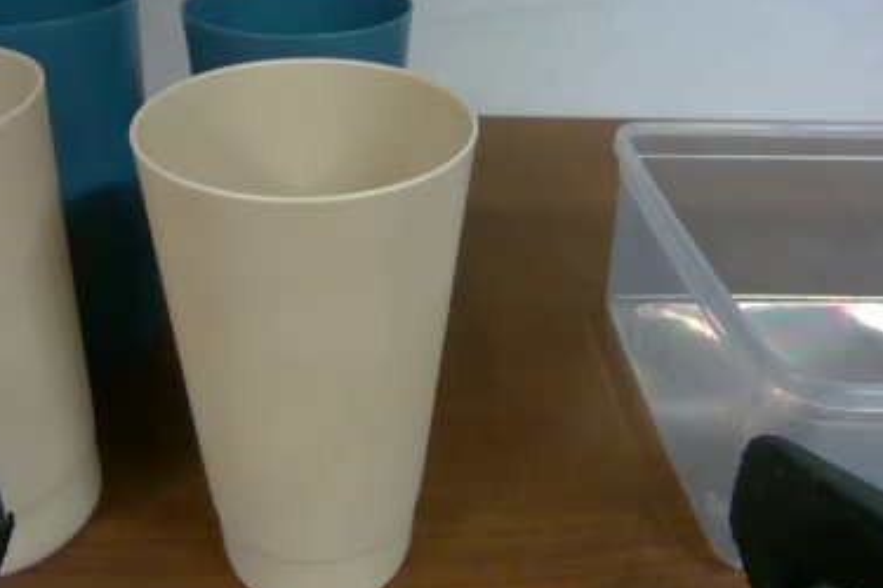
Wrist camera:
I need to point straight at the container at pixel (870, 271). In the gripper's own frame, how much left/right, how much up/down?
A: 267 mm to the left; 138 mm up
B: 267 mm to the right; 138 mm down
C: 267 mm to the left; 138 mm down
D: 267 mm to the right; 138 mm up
B
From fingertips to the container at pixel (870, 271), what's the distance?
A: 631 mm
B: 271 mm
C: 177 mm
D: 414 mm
D
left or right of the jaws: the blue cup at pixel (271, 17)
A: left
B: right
A
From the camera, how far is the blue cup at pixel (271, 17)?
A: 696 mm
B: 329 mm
B
